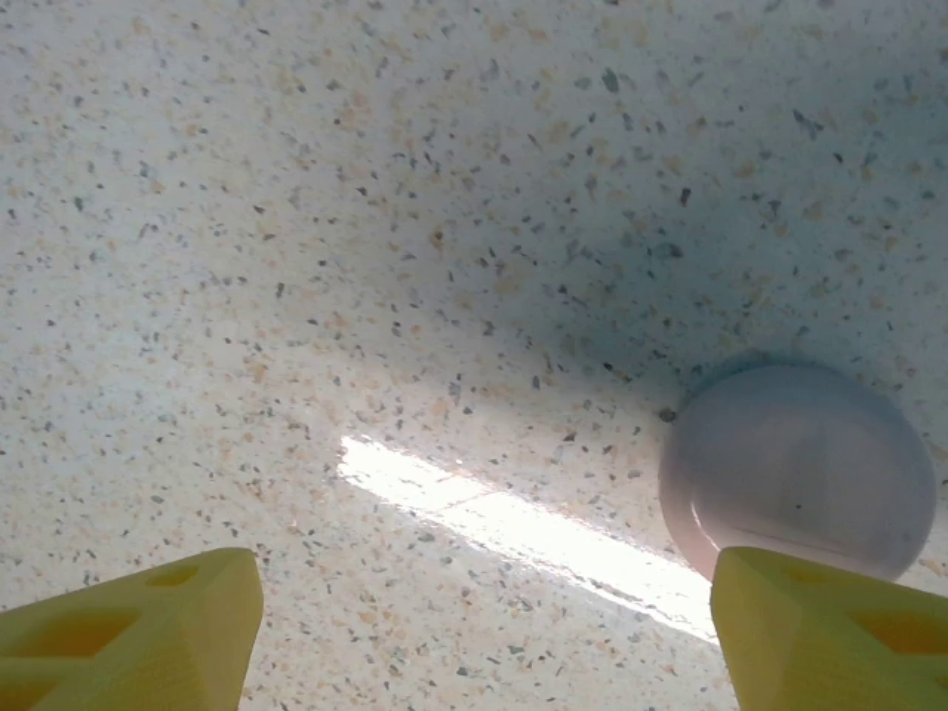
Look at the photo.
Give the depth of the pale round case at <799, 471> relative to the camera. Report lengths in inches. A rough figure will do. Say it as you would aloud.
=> five inches
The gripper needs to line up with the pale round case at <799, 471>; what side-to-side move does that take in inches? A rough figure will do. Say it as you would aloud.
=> right by three inches
